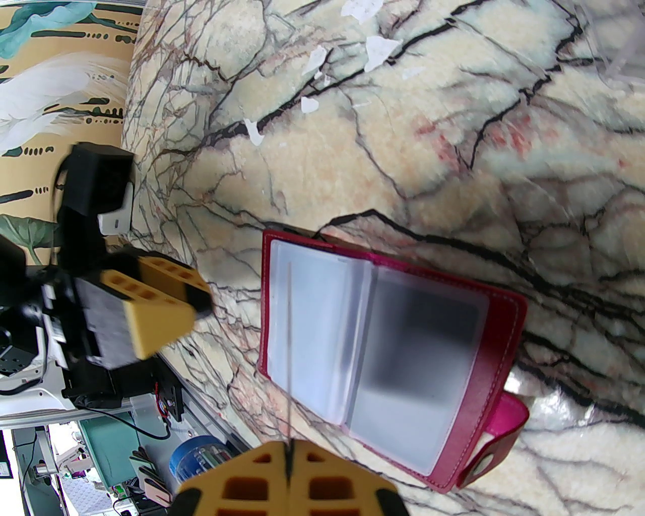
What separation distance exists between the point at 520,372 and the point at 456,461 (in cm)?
5.1

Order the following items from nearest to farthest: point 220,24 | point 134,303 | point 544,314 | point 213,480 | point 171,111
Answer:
1. point 213,480
2. point 544,314
3. point 134,303
4. point 220,24
5. point 171,111

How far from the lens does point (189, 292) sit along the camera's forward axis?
20.9 cm

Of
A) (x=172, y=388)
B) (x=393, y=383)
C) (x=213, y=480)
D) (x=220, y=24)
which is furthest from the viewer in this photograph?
(x=172, y=388)

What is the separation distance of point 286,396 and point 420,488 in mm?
115

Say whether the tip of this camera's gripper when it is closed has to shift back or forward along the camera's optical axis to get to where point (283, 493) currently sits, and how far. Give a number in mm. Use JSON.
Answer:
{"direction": "back", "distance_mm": 31}

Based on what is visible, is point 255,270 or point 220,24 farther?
point 220,24

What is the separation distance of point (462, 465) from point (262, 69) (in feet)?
0.883

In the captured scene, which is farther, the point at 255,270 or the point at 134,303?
the point at 255,270

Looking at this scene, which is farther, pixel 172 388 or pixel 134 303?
pixel 172 388

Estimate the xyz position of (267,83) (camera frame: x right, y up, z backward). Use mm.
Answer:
(-16, 122, -210)

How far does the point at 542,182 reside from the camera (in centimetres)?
9.4

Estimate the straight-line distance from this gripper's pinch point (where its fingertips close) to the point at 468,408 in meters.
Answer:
0.077

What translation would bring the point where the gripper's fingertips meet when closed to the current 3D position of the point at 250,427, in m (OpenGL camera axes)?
(-0.038, -0.097, -0.178)

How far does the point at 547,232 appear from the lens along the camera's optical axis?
0.095 m

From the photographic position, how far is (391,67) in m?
0.138

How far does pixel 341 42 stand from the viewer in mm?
158

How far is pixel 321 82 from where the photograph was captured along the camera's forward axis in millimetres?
174

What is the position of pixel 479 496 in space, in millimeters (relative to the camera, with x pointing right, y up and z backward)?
(92, -115, -111)

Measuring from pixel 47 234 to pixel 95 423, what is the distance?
491 mm

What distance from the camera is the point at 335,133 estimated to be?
0.171 meters

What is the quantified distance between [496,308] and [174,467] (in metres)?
0.307

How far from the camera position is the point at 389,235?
0.152 m

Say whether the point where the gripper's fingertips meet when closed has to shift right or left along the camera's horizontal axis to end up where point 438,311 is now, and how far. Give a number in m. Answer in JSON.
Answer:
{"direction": "right", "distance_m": 0.057}

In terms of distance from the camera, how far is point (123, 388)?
0.404 m

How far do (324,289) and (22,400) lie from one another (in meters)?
0.423

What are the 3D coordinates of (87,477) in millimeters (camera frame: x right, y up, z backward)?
(-2451, -2616, -2786)
